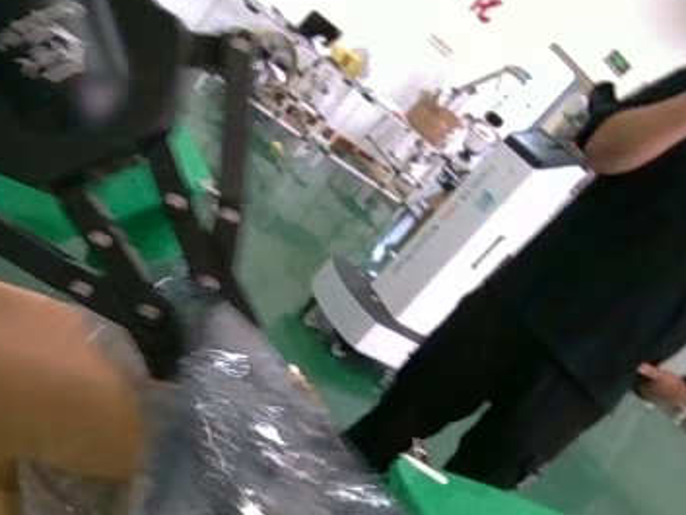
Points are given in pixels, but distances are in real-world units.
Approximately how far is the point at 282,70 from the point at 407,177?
4.684ft

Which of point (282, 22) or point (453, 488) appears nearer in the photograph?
point (453, 488)

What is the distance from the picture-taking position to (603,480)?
4797mm

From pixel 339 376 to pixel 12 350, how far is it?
103.93 inches

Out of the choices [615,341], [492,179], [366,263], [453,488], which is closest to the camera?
[453,488]

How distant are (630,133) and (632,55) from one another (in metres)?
6.781

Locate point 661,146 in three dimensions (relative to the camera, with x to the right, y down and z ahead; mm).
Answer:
(588, -202, 1515)

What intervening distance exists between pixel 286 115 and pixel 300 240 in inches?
81.05

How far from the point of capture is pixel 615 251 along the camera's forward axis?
5.198 ft

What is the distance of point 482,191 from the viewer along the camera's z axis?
10.193ft

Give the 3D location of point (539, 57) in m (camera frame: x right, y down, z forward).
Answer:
(1.767, -1.809, 7.398)

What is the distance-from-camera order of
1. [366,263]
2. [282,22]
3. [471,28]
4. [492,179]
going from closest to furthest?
[492,179]
[366,263]
[282,22]
[471,28]

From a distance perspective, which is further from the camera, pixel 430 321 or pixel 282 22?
pixel 282 22

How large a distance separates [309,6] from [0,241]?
6412mm

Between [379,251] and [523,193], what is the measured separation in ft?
6.250

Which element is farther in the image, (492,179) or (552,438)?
(492,179)

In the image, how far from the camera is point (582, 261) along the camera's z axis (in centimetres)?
161.2

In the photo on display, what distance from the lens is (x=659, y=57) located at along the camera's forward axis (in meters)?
7.862

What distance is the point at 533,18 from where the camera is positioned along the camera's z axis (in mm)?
7191

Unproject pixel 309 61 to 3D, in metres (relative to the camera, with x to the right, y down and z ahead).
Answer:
(-0.262, -1.454, 5.865)

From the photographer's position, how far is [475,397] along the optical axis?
5.721 ft

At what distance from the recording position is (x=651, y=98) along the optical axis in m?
1.588

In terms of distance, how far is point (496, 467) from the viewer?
5.614ft
